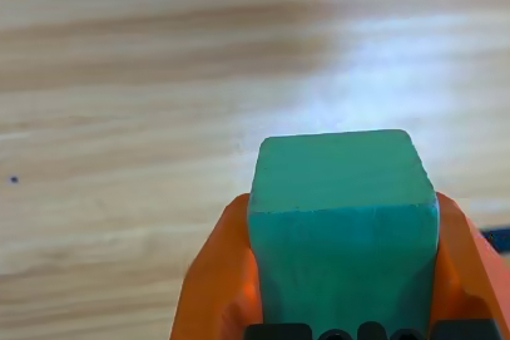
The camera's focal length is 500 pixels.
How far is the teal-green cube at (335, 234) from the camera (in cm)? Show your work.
True size ≈ 4.2 cm
Opposite edges: (249, 238), (439, 231)
Size in pixels = √((439 - 249)² + (238 - 231)²) = 190 px
Distance from the camera = focal length × true size / size in pixels = 500 × 4.2 / 190 = 11.1 cm
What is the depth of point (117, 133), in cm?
23.7
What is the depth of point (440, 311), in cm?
11.1
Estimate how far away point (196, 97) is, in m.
0.231
